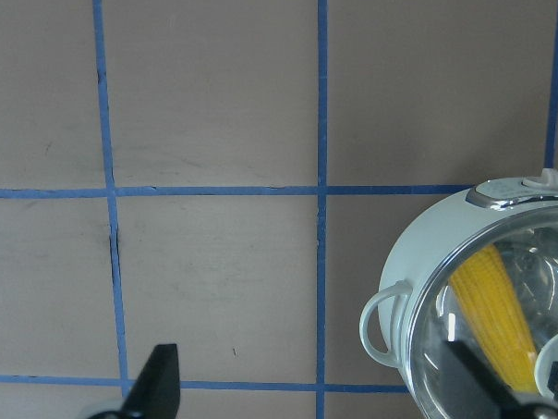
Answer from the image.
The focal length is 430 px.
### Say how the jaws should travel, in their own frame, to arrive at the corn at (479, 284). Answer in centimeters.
It's 17.2 centimeters right, 4.2 centimeters down and 21.5 centimeters forward.

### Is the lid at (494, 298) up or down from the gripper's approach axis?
For pointing at the lid at (494, 298), the required vertical shift in the end effector's frame is down.

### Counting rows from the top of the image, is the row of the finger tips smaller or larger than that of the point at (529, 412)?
The row number is smaller for the finger tips.

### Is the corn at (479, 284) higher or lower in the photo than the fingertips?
In the photo, the corn at (479, 284) appears higher than the fingertips.

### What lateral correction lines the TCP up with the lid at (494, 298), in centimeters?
Best guess: 18.5 centimeters right.

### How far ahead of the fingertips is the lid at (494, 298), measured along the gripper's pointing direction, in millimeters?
215 millimeters in the pointing direction.

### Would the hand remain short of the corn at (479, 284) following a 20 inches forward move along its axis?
nope

